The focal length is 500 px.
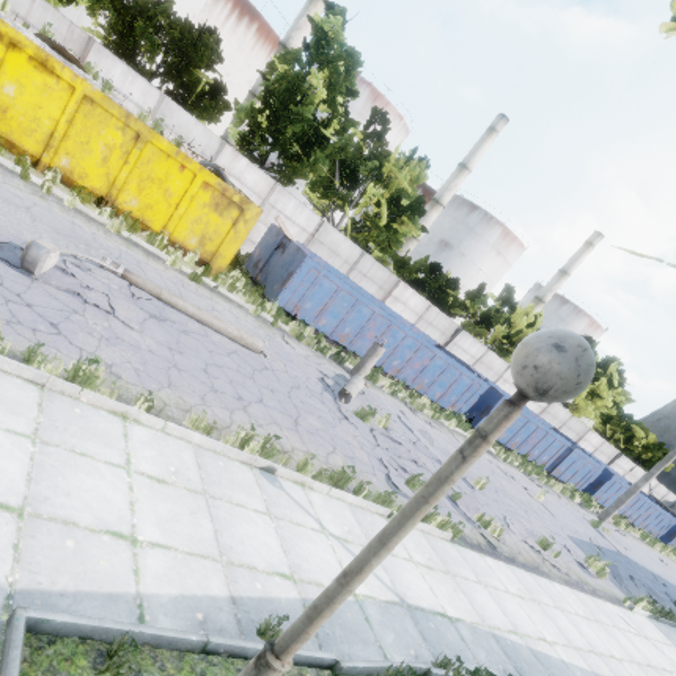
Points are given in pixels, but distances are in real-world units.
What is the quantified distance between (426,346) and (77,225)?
14583 mm

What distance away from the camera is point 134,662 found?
329 cm

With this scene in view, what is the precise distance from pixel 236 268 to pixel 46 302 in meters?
11.9

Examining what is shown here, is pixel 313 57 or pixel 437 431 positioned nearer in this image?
pixel 437 431

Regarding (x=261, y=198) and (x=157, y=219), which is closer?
(x=157, y=219)

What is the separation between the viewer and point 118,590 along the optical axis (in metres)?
3.73

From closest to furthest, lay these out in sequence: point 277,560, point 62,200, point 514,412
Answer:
1. point 514,412
2. point 277,560
3. point 62,200

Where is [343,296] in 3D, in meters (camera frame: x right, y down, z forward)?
(0.11, -1.46, 19.27)

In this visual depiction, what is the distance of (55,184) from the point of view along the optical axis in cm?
1317

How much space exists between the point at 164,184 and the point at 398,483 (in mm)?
10753

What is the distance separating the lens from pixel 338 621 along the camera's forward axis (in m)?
5.32

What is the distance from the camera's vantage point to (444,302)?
34174 mm

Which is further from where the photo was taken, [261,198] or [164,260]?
[261,198]

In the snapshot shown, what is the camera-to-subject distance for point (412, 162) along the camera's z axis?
2966 centimetres

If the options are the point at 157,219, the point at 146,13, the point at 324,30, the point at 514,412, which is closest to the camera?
the point at 514,412

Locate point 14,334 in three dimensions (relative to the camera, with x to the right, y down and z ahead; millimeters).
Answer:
(-4038, -46, 5912)

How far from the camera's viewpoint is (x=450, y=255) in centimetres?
6867

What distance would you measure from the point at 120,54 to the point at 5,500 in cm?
2517

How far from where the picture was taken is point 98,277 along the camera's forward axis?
9.51 meters

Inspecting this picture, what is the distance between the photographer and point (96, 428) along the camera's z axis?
5.38m

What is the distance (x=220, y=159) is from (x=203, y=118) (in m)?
3.15

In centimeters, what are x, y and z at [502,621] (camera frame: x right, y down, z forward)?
(271, 475, 826)

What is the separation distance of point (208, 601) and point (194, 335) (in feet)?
22.2
